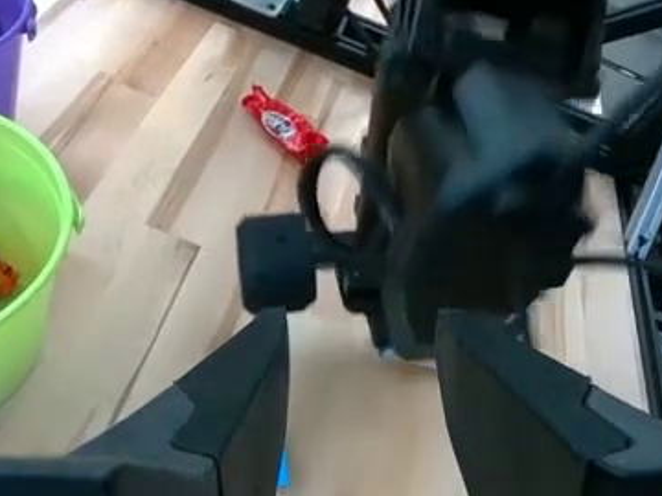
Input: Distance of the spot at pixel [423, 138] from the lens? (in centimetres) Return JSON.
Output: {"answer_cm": 21.3}
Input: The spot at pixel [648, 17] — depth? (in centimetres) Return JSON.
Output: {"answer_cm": 52.0}
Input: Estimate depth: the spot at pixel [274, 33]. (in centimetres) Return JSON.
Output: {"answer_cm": 60.0}
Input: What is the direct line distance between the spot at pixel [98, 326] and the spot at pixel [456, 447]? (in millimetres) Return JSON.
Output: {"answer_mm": 314}
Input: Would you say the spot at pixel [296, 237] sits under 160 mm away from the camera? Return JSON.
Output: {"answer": false}
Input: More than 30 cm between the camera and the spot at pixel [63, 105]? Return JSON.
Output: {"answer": true}
